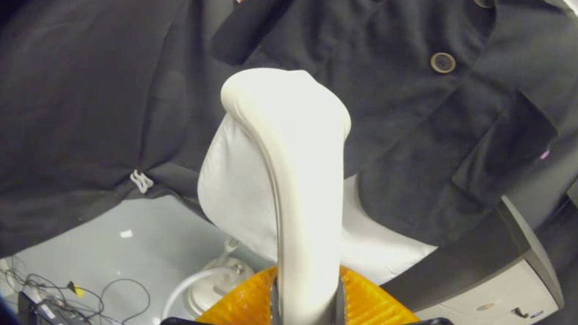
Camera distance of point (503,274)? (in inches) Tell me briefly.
Looking through the camera, point (503,274) is about 6.9 inches away.
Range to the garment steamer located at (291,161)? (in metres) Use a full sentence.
The estimated depth of the garment steamer located at (291,161) from the camera is 0.121 metres.
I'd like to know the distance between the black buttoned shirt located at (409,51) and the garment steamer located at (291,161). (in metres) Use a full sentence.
The distance separating the black buttoned shirt located at (409,51) and the garment steamer located at (291,161) is roughly 0.182 metres.
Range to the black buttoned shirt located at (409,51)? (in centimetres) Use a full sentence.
The black buttoned shirt located at (409,51) has a depth from the camera of 19.1 centimetres.
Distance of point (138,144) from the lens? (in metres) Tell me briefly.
The z-distance from the camera to point (138,144) is 1.042 metres.
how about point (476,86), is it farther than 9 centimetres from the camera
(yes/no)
yes
